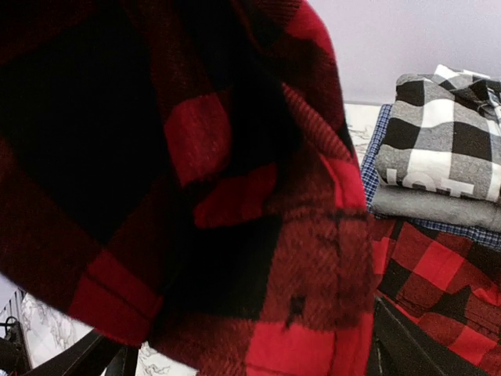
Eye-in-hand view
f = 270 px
How far are the gripper fingertips from the red cloth at x=264, y=290? Report lengths in millimeters. Roughly is fine.

About 53 millimetres.

